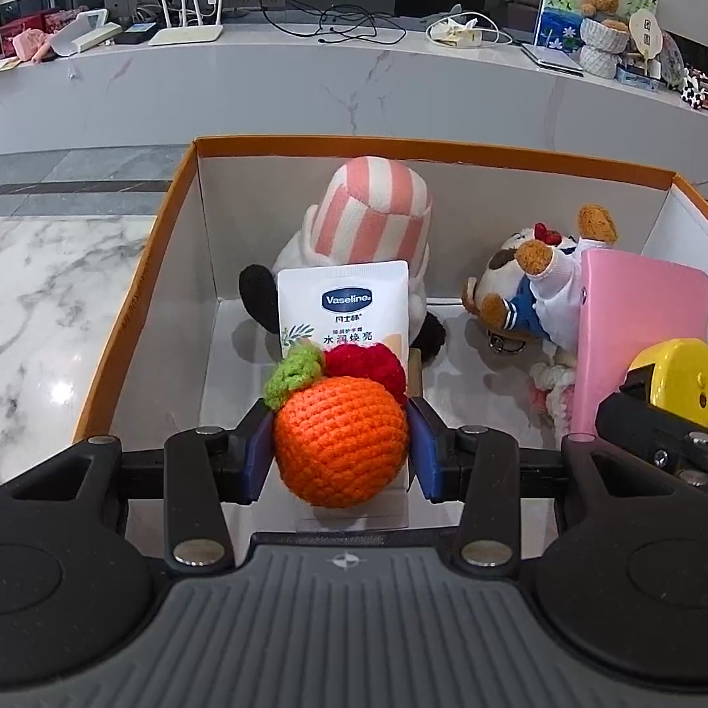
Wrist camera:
Prompt: How wide do my fingers need to spread to hold the crocheted orange fruit?
[1] 75 millimeters
[2] 34 millimeters
Response: [2] 34 millimeters

Prompt: Of the two, the orange-rimmed cardboard box and the crocheted orange fruit, which one is farther back?
[1] the crocheted orange fruit
[2] the orange-rimmed cardboard box
Response: [2] the orange-rimmed cardboard box

Prompt: Using depth, how far is the orange-rimmed cardboard box at [186, 359] from the crocheted orange fruit at [340, 434]?
[1] 25 millimeters
[2] 118 millimeters
[3] 256 millimeters
[4] 54 millimeters
Response: [2] 118 millimeters

